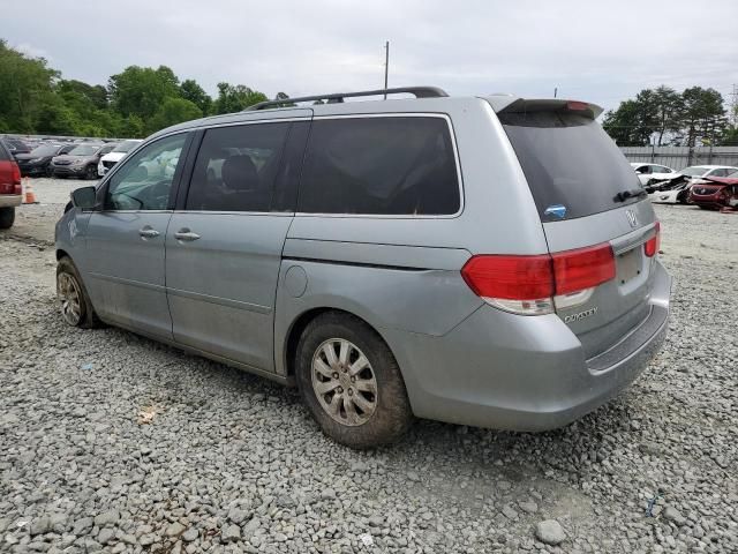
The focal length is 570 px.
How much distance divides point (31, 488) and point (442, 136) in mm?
2592

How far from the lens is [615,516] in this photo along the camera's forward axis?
8.45 ft

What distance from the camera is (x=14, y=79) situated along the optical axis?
196ft

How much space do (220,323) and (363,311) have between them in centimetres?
120

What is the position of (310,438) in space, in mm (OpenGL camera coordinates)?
(-329, -909, -3232)

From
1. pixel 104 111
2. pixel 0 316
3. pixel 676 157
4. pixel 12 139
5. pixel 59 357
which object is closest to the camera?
pixel 59 357

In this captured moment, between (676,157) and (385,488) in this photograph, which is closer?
(385,488)

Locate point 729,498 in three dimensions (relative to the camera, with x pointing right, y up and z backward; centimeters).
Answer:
(170, -104, -269)

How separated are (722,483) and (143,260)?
372 centimetres

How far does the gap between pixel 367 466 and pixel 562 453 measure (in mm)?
1056

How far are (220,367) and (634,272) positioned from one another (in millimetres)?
2847

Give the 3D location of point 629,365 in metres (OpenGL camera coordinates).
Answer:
(1.27, -0.43, -2.79)

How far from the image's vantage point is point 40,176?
25.6 meters

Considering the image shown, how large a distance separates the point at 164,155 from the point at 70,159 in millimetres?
23160

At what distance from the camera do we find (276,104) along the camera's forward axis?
3812 millimetres

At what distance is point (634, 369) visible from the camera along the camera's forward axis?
287cm

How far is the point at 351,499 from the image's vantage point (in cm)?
271

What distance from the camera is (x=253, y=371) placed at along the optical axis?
3.52 metres

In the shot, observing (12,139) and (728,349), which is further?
(12,139)

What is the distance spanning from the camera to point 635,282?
3.03 metres

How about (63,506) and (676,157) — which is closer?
(63,506)

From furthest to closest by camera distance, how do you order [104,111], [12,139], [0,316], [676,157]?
[104,111]
[676,157]
[12,139]
[0,316]

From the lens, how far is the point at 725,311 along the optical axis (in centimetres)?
572
